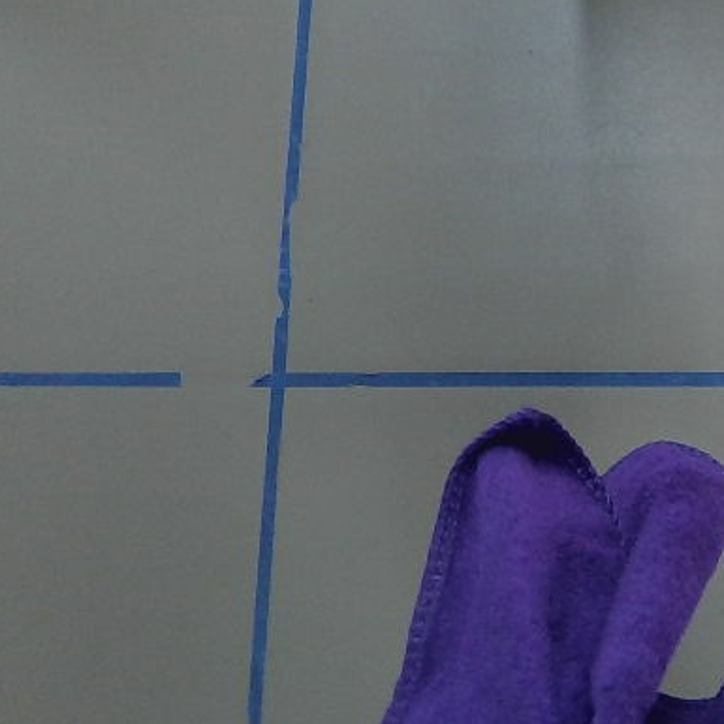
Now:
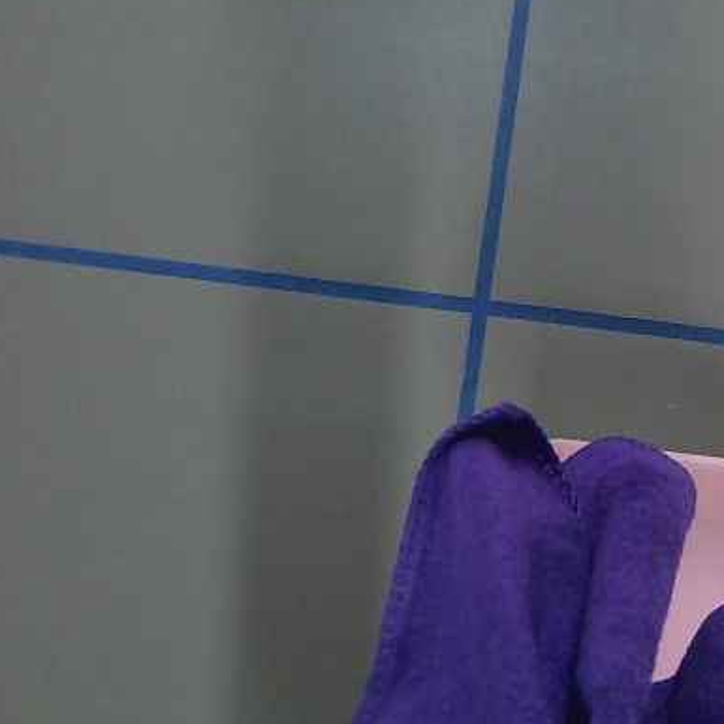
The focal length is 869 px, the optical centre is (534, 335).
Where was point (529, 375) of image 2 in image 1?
out of view
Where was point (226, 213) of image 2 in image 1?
[618, 323]
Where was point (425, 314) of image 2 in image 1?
out of view
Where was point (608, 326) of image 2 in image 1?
out of view
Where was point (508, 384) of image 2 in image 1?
out of view
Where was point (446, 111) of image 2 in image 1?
out of view
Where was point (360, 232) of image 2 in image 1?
out of view
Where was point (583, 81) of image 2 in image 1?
out of view
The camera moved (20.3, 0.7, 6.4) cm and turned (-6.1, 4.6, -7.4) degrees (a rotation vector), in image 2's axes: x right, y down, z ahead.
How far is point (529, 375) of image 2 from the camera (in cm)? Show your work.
In image 1: out of view, so can't triangulate
Estimated depth: about 53.2 cm
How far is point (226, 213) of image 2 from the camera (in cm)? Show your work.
In image 1: (618, 323)
Lens distortion: small
Corrected for the turn = (618, 323) rotated by (6.1, -4.6, 7.4) degrees = (555, 237)
Disparity in x = 555 - 226 = 329 px
Pixels from centre = 555 - 534 = 21 px
Depth = (focal length * move right - pixels from centre * move ahead) / disparity = (869 * 20.3 - 21 * 6.4) / 329 = (17640.7 - 134.4) / 329 = 17506.3 / 329 = 53.2 cm
